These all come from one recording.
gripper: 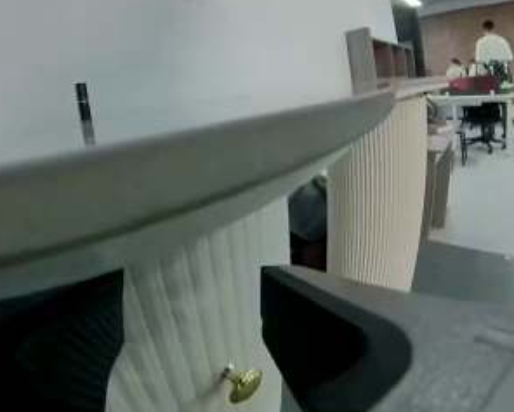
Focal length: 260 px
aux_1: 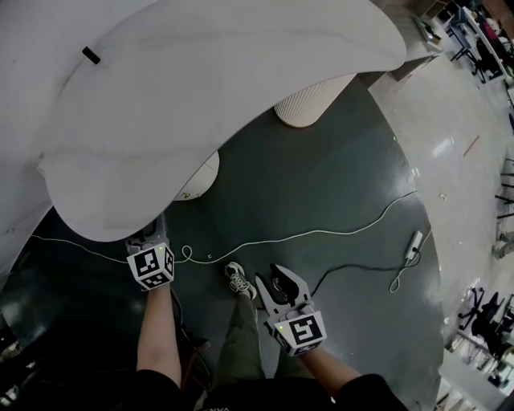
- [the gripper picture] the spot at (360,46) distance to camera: 119 centimeters
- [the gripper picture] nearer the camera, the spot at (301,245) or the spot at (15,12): The spot at (15,12)
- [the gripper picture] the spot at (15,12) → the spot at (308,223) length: 108 centimeters
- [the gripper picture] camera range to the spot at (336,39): 115 centimeters
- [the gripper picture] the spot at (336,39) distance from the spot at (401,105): 81 centimeters
